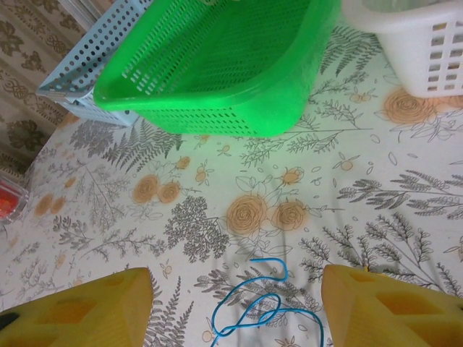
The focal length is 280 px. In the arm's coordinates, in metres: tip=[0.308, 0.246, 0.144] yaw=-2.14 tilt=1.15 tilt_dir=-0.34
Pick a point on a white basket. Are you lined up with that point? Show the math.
White basket: pixel (420, 32)
Spot straight below the gripper: (326, 332)
Gap right in the image ~ 0.105 m
Gap up in the image ~ 0.134 m
Image right, in the arm's axes = (cos(yaw), sin(yaw)) = (cos(-2.14), sin(-2.14)) = (-0.539, -0.842)
Image up, in the arm's axes = (-sin(yaw), cos(yaw)) = (0.842, -0.539)
Move = gap right * image right + gap up * image up = 0.105 * (-0.539, -0.842) + 0.134 * (0.842, -0.539) = (0.056, -0.161) m
Goal = tip + move = (0.308, 0.246) + (0.056, -0.161) = (0.364, 0.085) m
Distance to move = sqrt(0.056**2 + (-0.161)**2) = 0.170 m
Lined up (within 0.02 m)? 0.170 >= 0.02, so no
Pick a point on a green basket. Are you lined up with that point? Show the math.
Green basket: pixel (228, 66)
Spot straight below the gripper: (326, 332)
Gap right in the image ~ -0.059 m
Gap up in the image ~ 0.328 m
Image right, in the arm's axes = (cos(yaw), sin(yaw)) = (cos(-2.14), sin(-2.14)) = (-0.539, -0.842)
Image up, in the arm's axes = (-sin(yaw), cos(yaw)) = (0.842, -0.539)
Move = gap right * image right + gap up * image up = -0.059 * (-0.539, -0.842) + 0.328 * (0.842, -0.539) = (0.308, -0.127) m
Goal = tip + move = (0.308, 0.246) + (0.308, -0.127) = (0.616, 0.119) m
Distance to move = sqrt(0.308**2 + (-0.127)**2) = 0.333 m
Lined up (within 0.02 m)? 0.333 >= 0.02, so no
